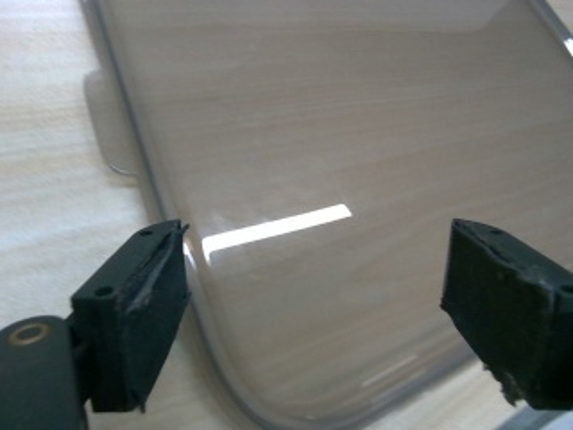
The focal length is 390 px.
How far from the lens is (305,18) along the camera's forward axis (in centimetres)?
20.8

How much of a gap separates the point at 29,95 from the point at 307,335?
13.3 cm

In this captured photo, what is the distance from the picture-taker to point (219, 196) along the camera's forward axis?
0.151 metres

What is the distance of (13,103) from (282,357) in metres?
0.130

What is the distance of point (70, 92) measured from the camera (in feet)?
0.477

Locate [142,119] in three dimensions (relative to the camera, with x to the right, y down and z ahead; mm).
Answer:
(-56, -37, 151)

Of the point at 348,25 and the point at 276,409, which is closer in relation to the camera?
the point at 276,409

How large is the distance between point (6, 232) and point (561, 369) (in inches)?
5.78

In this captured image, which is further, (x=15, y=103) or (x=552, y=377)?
(x=15, y=103)

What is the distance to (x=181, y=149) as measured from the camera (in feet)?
0.500

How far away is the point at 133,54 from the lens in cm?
16.2

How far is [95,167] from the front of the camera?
0.452 feet

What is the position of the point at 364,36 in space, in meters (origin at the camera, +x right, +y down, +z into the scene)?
(0.044, -0.101, 0.219)

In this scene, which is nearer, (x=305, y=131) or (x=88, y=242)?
(x=88, y=242)

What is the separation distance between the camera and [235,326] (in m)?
0.133

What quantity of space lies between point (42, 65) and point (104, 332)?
0.130 m

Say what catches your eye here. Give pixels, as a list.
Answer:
- lid (373, 180)

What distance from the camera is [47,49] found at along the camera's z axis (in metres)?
0.150
